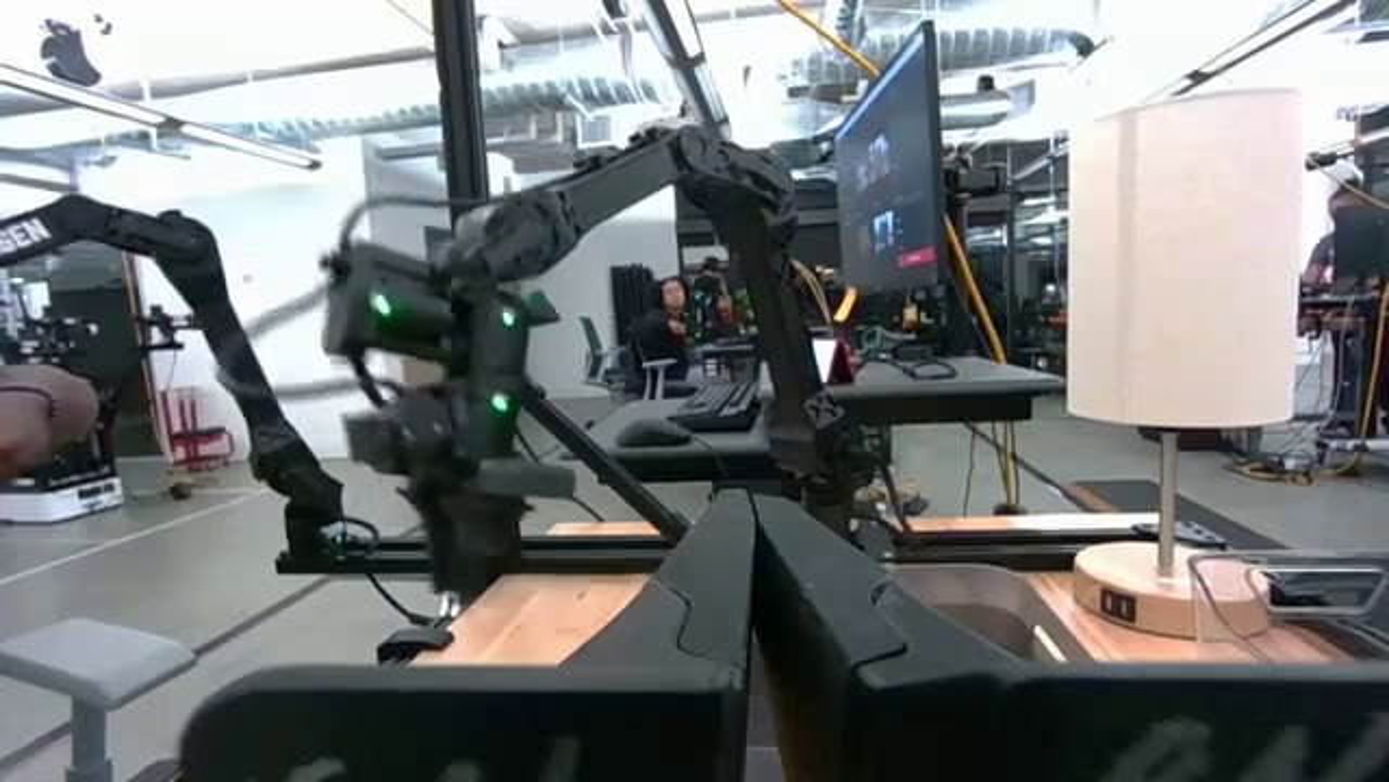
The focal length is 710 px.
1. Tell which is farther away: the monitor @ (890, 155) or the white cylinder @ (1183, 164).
The monitor
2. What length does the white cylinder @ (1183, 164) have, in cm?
Roughly 23.8 centimetres
